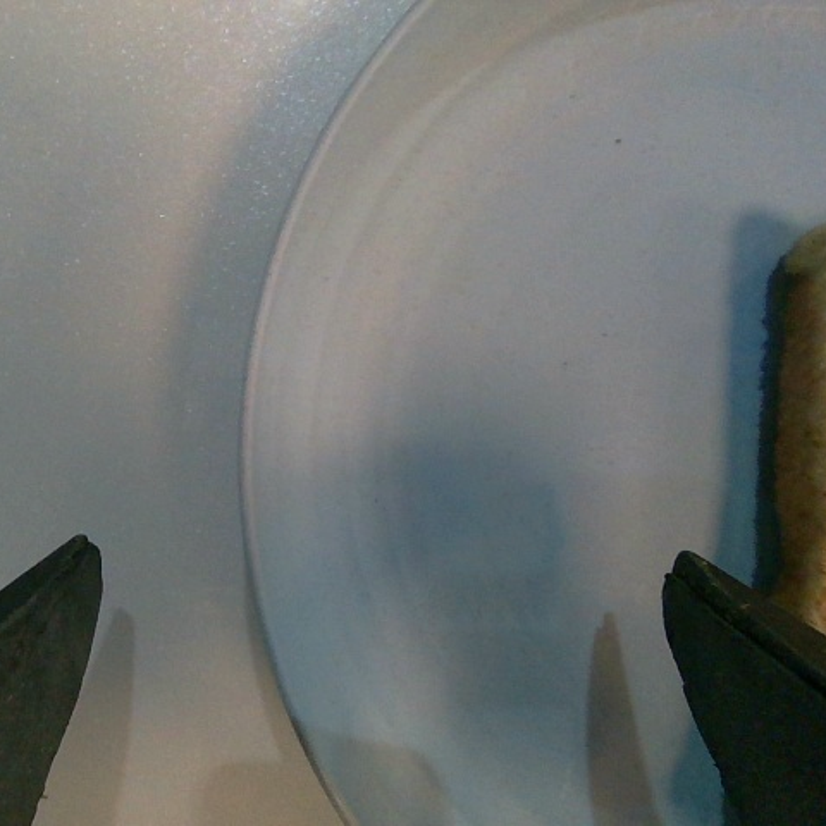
pointing line of jaws within 4 centimeters of the bread Nope.
Give me the depth of the bread. 11.4 centimeters.
